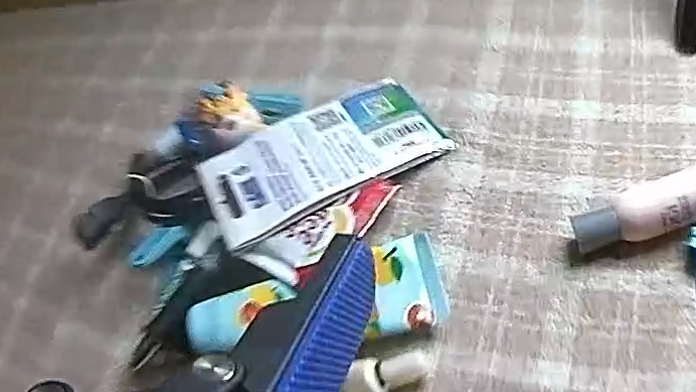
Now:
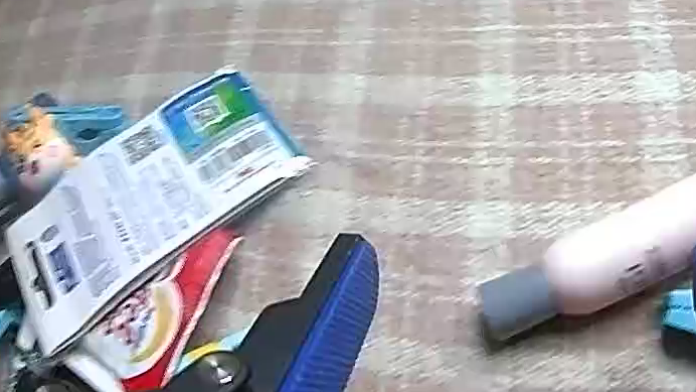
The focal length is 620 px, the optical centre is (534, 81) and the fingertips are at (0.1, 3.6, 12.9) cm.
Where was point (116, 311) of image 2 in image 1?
[298, 223]
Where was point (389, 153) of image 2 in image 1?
[511, 143]
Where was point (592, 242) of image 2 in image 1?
[644, 193]
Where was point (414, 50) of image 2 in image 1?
[531, 81]
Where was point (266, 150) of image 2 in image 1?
[423, 132]
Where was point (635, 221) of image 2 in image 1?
[671, 183]
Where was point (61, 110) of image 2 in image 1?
[248, 93]
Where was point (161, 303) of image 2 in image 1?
[338, 219]
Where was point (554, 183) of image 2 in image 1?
[621, 167]
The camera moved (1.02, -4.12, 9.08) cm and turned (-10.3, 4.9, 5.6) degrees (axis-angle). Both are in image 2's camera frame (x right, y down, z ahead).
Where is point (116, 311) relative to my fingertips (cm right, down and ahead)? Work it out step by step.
Same point in image 1: (298, 223)
Lens distortion: too large to triangulate
Depth by eye ≈ 14.1 cm
Right of the camera ≈ -12.2 cm
Down from the camera ≈ 6.7 cm
From the fingertips = (right, down, depth) - fingertips = (-12.2, 6.7, 14.1) - (0.1, 3.6, 12.9) = (-12.3, 3.1, 1.2) cm
If I closed now, would that point be between the fingertips? no
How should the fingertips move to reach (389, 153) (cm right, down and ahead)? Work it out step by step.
Same point in image 1: (511, 143)
Lens distortion: small
With the camera's turn undone = (511, 143) rotated by (10.3, -4.9, -5.6) degrees = (458, 36)
Shift in y = 36 - 153 = -117 px
Pixels from centre = 36 - 81 = -45 px
Depth = (focal length * move down - pixels from centre * move ahead) / shift = (620 * (-4.12) - (-45) * 9.08) / (-117) = (-2554.4 - (-408.6)) / (-117) = -2145.8 / (-117) = 18.3 cm
Right of the camera = (x - centre x) * depth / focal length = (389 - 534) * 18.3 / 620 = -4.3 cm
Down from the camera = (y - centre y) * depth / focal length = (153 - 81) * 18.3 / 620 = 2.1 cm
From the fingertips = (right, down, depth) - fingertips = (-4.3, 2.1, 18.3) - (0.1, 3.6, 12.9) = (-4.4, -1.5, 5.4) cm
If I closed now, would that point be between the fingertips? no
